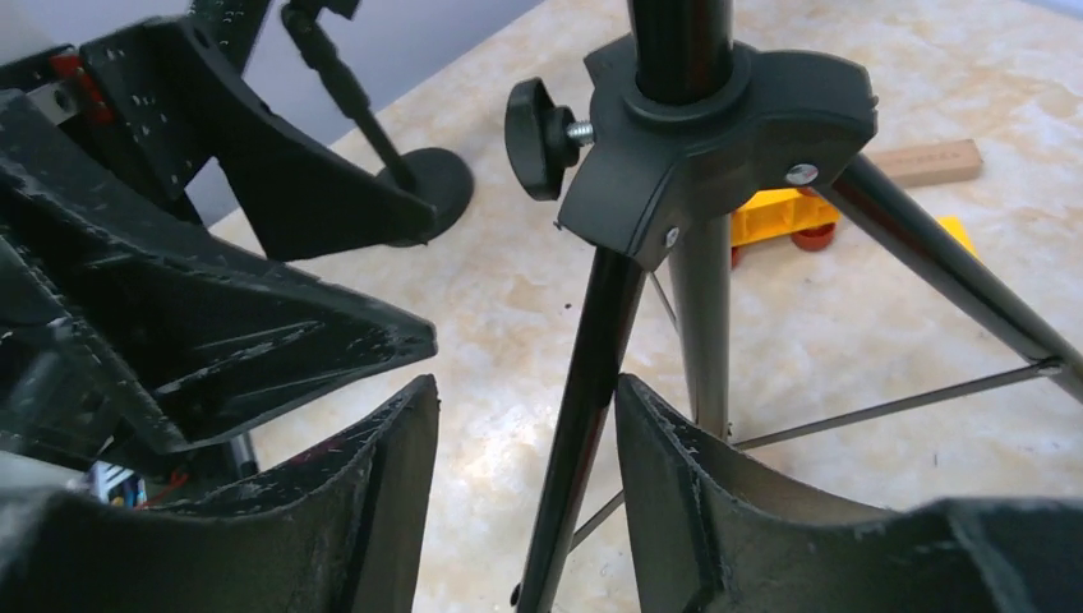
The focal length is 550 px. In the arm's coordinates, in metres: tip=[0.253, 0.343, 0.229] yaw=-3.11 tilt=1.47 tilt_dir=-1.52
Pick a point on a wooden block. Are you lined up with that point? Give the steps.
Wooden block: pixel (945, 162)
Going straight down, the gripper lands at: (630, 546)
Error right in the image ≈ 0.239 m
Error up in the image ≈ 0.222 m
Image right, in the arm's axes = (cos(yaw), sin(yaw)) = (cos(-3.11), sin(-3.11)) = (-1.000, -0.032)
Image up, in the arm's axes = (-sin(yaw), cos(yaw)) = (0.032, -1.000)
Move = error right × image right + error up × image up = 0.239 × (-1.000, -0.032) + 0.222 × (0.032, -1.000) = (-0.232, -0.230) m
Target = tip + move = (0.253, 0.343) + (-0.232, -0.230) = (0.021, 0.113) m
Distance to move = √((-0.232)² + (-0.230)²) = 0.327 m
Lined up (within 0.02 m)? 0.327 ≥ 0.02, so no
